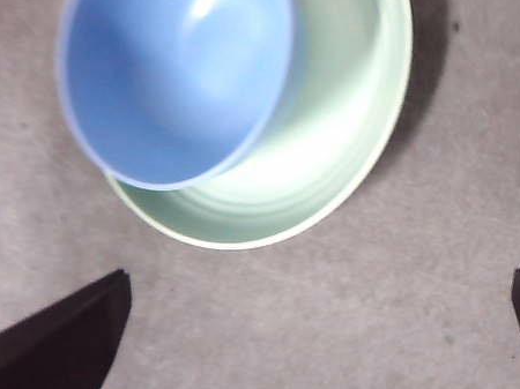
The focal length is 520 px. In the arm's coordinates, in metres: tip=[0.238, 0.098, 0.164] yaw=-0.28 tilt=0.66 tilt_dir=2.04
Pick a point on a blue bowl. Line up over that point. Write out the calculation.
Blue bowl: pixel (177, 39)
Spot straight below the gripper: (457, 249)
Gap right in the image ≈ -0.159 m
Gap up in the image ≈ 0.118 m
Image right, in the arm's axes = (cos(yaw), sin(yaw)) = (cos(-0.28), sin(-0.28)) = (0.961, -0.276)
Image up, in the arm's axes = (-sin(yaw), cos(yaw)) = (0.276, 0.961)
Move = gap right · image right + gap up · image up = -0.159 · (0.961, -0.276) + 0.118 · (0.276, 0.961) = (-0.120, 0.157) m
New position = tip + move = (0.238, 0.098) + (-0.120, 0.157) = (0.118, 0.255) m
Distance to move = √((-0.120)² + 0.157²) = 0.198 m
Already lined up (within 0.02 m)? 0.198 ≥ 0.02, so no
